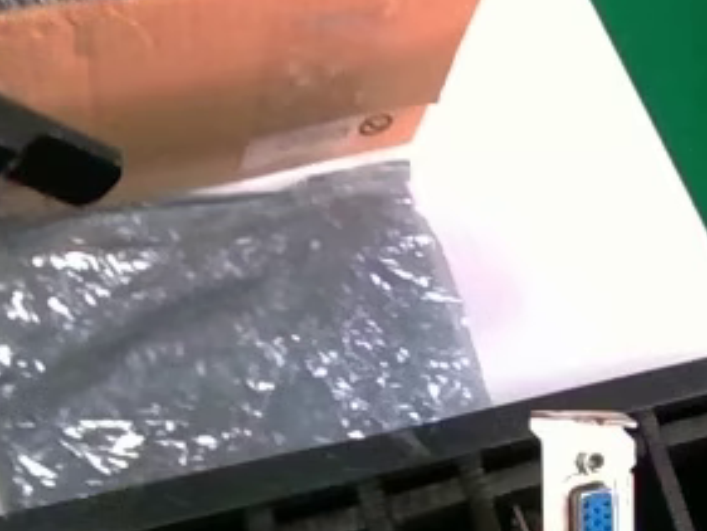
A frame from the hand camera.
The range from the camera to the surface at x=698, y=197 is 99.5 cm.
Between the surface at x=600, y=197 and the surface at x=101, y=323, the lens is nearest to the surface at x=101, y=323.
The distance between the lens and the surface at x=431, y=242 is 52.7 cm.
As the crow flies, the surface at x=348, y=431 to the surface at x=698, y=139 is 63.8 cm.
